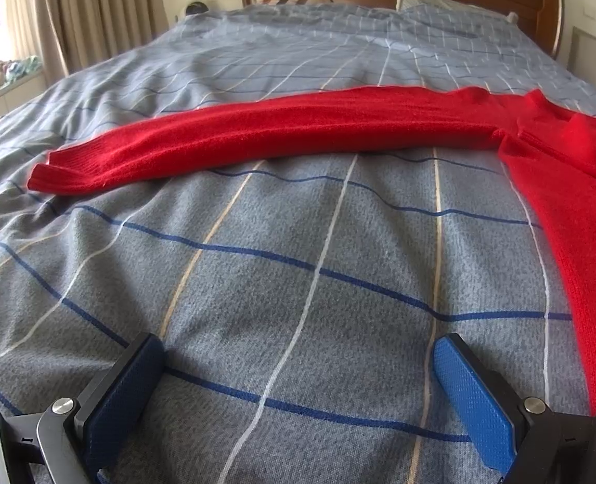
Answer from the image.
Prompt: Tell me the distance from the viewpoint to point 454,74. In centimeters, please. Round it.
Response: Point 454,74 sits about 39 cm away.

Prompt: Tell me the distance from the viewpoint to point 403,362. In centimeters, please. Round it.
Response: Point 403,362 sits about 9 cm away.

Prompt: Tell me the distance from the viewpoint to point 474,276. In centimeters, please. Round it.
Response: Point 474,276 sits about 11 cm away.

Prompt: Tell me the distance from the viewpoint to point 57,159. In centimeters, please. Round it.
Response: Point 57,159 sits about 19 cm away.

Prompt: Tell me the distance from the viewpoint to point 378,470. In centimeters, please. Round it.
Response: Point 378,470 sits about 6 cm away.

